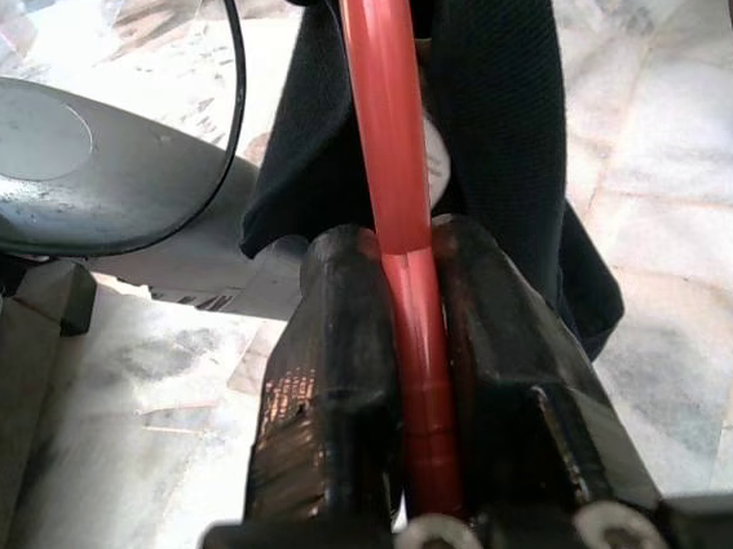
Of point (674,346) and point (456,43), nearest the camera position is point (456,43).
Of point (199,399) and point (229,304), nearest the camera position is point (229,304).
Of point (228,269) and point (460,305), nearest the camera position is point (460,305).
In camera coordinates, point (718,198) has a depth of 90.3 centimeters.
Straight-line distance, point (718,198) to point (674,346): 30.5 centimeters.
